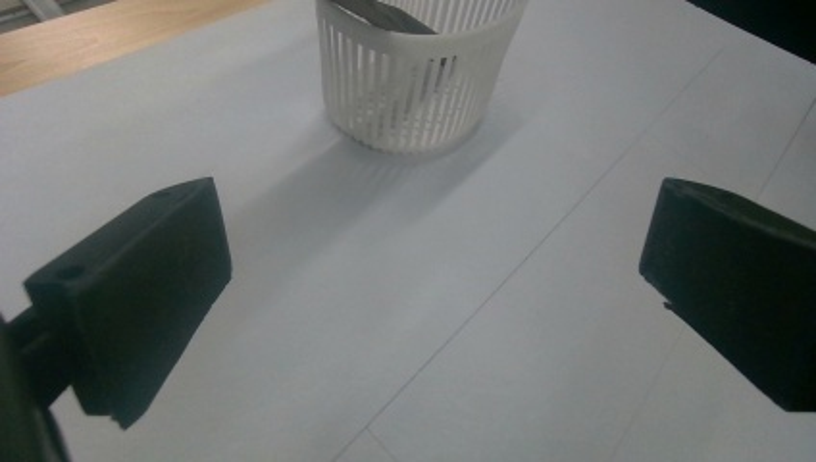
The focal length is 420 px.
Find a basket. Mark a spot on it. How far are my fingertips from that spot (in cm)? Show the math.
Where the fingertips would meet: at (426, 213), depth ≈ 10.8 cm
Basket: at (414, 81), depth ≈ 22.1 cm
Ahead = object depth - fingertip depth = 22.1 - 10.8 = 11.3 cm
Right of the fingertips ≈ -0.1 cm
Down from the fingertips ≈ -7.4 cm
Distance = √(ahead² + right² + down²) = √(11.3² + (-0.1)² + (-7.4)²) = 13.5 cm
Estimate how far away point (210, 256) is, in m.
0.08
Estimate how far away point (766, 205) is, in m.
0.31
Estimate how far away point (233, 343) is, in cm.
20.2
